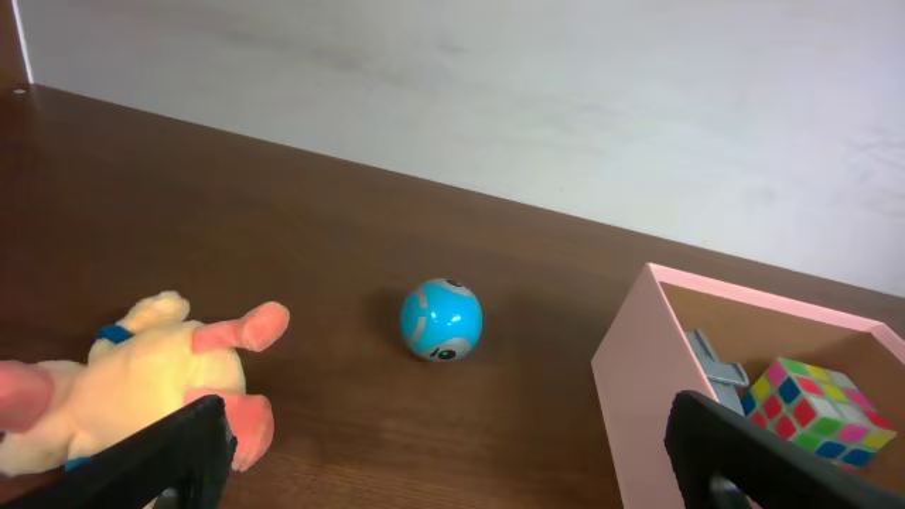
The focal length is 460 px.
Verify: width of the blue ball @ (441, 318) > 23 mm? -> Yes.
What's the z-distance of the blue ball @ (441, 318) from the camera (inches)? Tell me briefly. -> Along the camera's viewing axis, the blue ball @ (441, 318) is 12.2 in out.
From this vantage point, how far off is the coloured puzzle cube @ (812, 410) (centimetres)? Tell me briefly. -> Along the camera's viewing axis, the coloured puzzle cube @ (812, 410) is 31.0 cm out.
